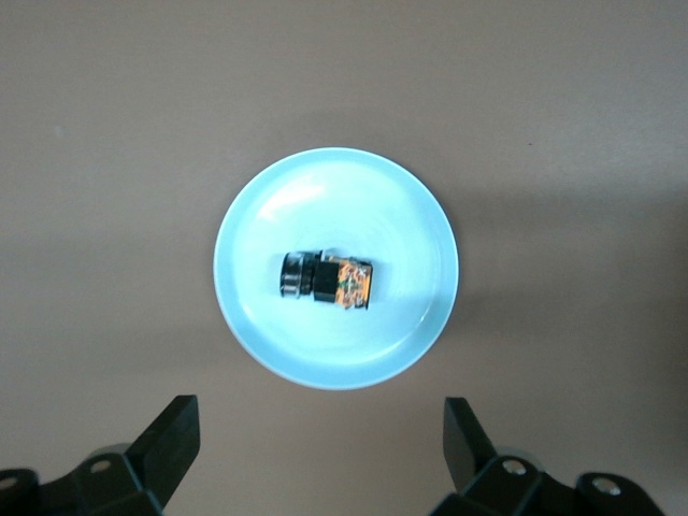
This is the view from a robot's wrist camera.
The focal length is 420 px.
Query: Quick one: depth of the switch located at 328,282 (mm)?
Result: 305
Query: Checking: how far is the blue plate located at 259,205 from my camera right now (mm)?
Result: 317
Query: Estimate the distance from the camera to the surface at 474,128. In mm, please.
Result: 310
Query: distance from camera to the surface at 126,115 (mm)?
Result: 324
